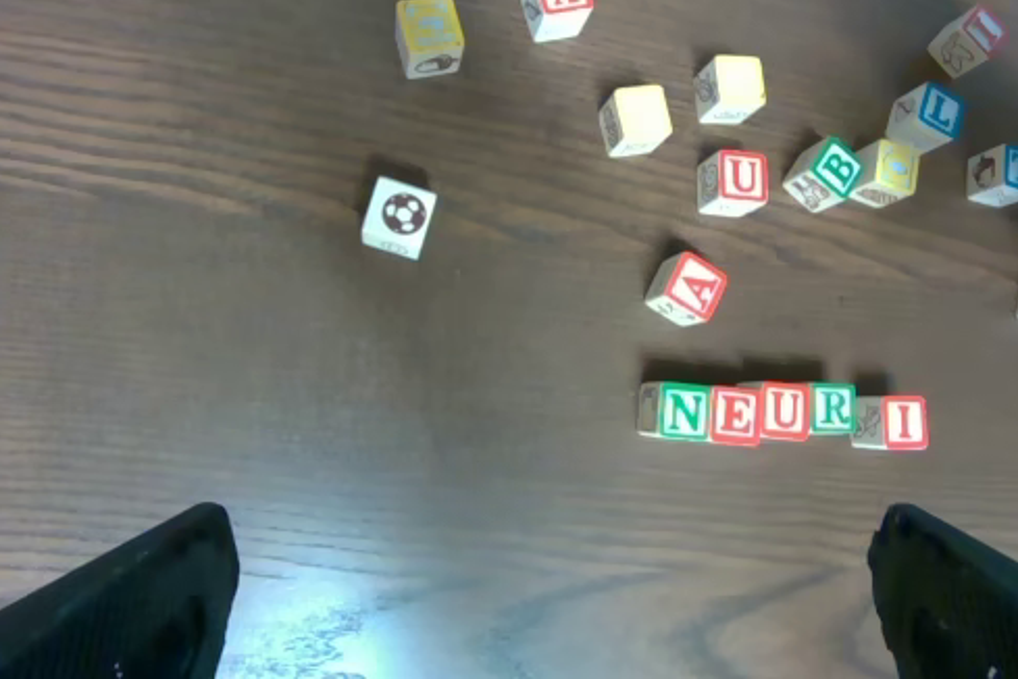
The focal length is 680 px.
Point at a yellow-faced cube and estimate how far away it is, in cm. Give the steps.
Position in the image: (633, 115)
Edge pixels: (602, 127), (668, 113)
Apparent size = sqrt((668 - 602)^2 + (127 - 113)^2) = 67 px
Physical size: about 3.8 cm
Distance from the camera = focal length * physical size / apparent size = 680 * 3.8 / 67 = 38.6 cm
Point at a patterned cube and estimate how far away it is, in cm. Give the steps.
Position in the image: (735, 169)
Edge pixels: (698, 183), (767, 183)
Apparent size = 767 - 698 = 69 px
Physical size: about 3.9 cm
Distance from the camera = focal length * physical size / apparent size = 680 * 3.9 / 69 = 38.4 cm
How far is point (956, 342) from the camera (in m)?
0.445
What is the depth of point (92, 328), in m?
0.321
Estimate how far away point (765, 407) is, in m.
0.370
